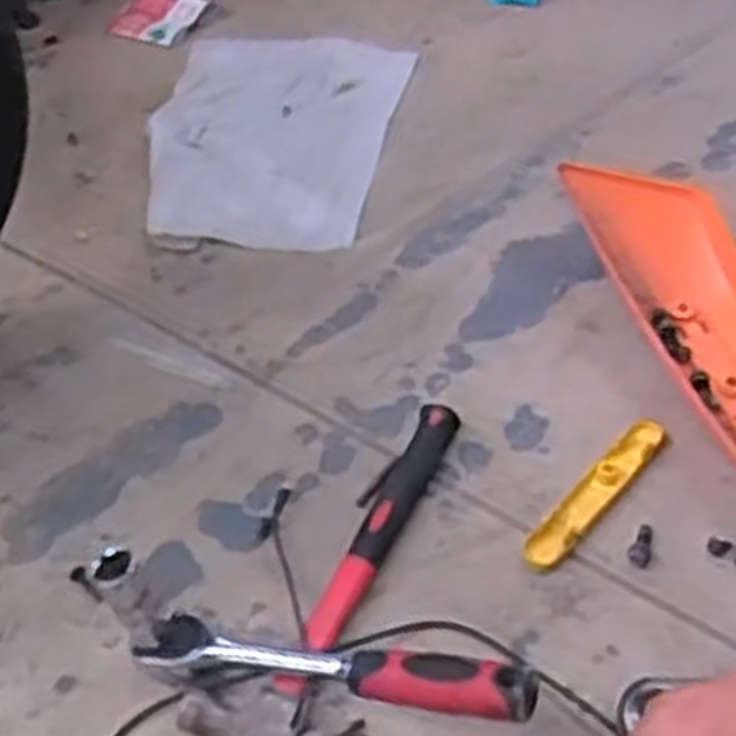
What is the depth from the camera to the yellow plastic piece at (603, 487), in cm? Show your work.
Edges: (660, 424), (530, 567)
Physical span parallel to the image plane ≈ 12.8 cm
Span in the image = sqrt((660 - 530)^2 + (567 - 424)^2) = 193 px
Focal length ≈ 1220 px
Depth = focal length * physical span / span in the image = 1220 * 12.8 / 193 = 80.9 cm
